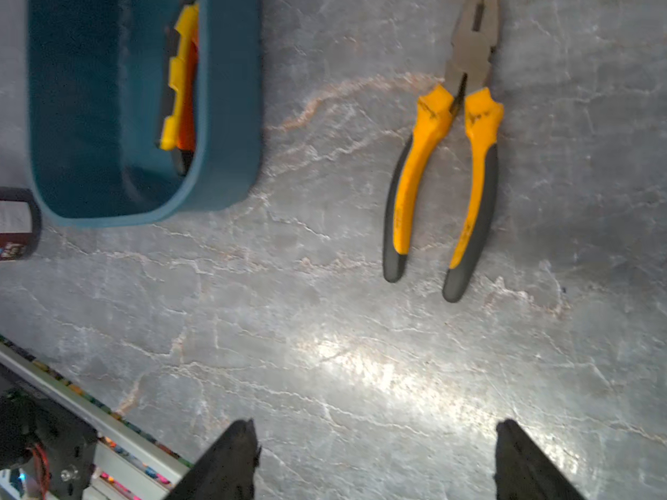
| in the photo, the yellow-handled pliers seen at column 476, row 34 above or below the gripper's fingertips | above |
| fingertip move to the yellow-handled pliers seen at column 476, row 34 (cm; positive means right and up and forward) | 5.5, 9.3, 15.7 |
